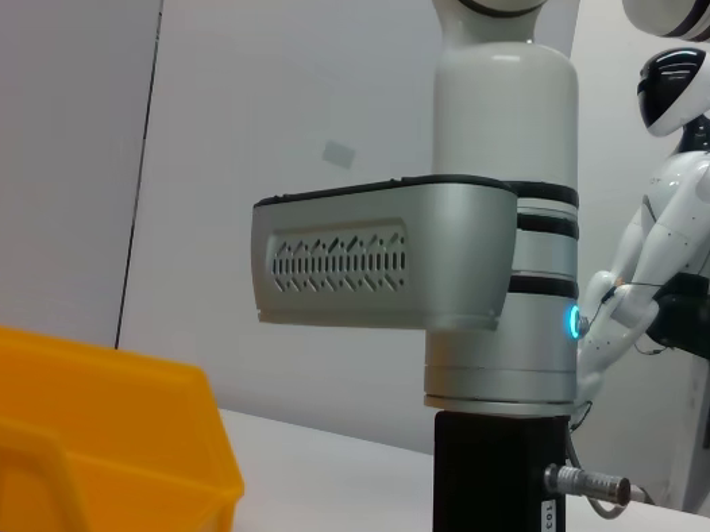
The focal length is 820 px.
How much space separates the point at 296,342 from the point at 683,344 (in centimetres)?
135.5

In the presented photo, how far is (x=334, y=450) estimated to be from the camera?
0.731 m

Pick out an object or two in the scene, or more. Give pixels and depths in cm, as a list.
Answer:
- yellow trash can (100, 465): 46.3 cm

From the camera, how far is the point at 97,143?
790 mm

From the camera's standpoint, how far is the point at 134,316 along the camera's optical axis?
850 millimetres

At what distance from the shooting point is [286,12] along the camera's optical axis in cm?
79.3

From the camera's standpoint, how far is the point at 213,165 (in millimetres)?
821

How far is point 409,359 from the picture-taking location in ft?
2.624

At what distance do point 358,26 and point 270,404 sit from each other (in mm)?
380

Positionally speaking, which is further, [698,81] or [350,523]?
[698,81]

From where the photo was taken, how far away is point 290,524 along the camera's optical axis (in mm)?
565

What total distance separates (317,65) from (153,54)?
0.547 ft

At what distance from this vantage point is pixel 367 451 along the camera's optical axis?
2.441ft

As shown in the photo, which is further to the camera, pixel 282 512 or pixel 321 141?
pixel 321 141

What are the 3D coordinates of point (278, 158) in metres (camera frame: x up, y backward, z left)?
(0.106, -0.809, 0.075)

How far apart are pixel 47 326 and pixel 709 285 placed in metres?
1.610

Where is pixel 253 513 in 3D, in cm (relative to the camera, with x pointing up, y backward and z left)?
(-17.1, -57.3, 7.0)
